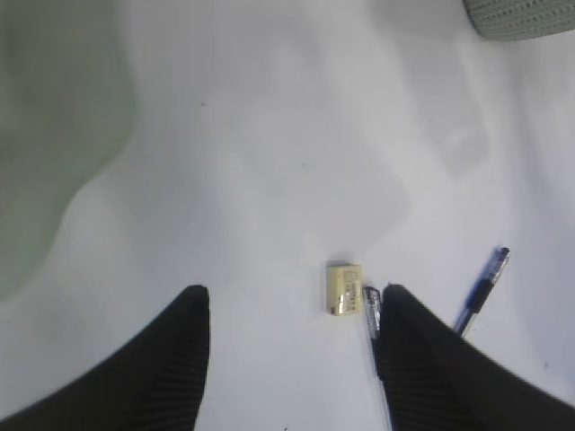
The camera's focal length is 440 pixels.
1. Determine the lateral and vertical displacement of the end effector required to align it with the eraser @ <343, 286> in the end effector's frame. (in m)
right: 0.034 m, down: 0.087 m
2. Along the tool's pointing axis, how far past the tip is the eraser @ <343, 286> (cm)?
15.5 cm
